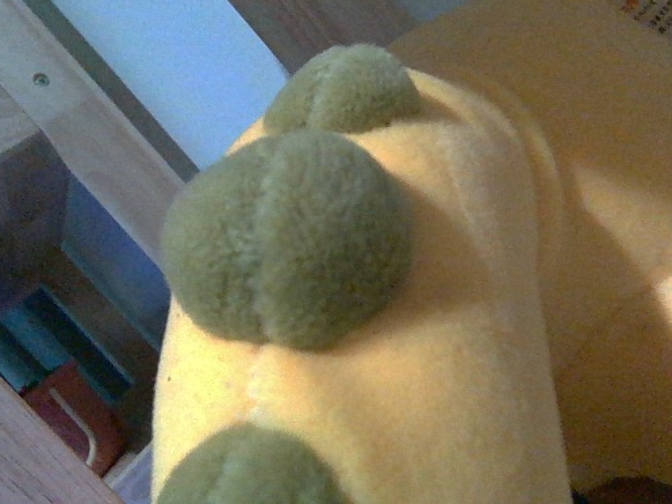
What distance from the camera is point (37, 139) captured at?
450 mm

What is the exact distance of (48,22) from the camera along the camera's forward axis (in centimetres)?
45.6

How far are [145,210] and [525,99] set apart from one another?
401 millimetres

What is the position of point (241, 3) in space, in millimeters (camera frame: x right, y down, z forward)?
(-40, -104, 225)

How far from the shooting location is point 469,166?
72 millimetres

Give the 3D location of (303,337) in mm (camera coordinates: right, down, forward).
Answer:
(-3, 9, 56)

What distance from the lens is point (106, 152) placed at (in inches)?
17.94

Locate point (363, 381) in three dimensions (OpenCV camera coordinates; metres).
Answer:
(0.003, 0.013, 0.055)

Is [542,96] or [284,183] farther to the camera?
[542,96]

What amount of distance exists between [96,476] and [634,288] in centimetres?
14.4

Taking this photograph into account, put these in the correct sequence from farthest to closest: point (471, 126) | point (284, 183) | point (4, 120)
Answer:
point (4, 120)
point (471, 126)
point (284, 183)

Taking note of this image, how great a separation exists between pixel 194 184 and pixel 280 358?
2.2cm

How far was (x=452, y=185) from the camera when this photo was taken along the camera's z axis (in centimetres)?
6.8

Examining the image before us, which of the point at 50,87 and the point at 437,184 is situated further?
the point at 50,87

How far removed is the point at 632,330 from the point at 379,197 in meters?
0.074

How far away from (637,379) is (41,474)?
0.148m

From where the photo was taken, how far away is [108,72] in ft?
1.529

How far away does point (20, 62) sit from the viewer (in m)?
0.440

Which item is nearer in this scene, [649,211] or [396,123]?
[396,123]

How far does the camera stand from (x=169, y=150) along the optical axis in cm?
47.6

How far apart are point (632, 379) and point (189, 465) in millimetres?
91

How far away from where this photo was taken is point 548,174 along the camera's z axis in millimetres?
102

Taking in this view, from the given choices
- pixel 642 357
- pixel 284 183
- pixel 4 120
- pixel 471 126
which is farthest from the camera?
pixel 4 120
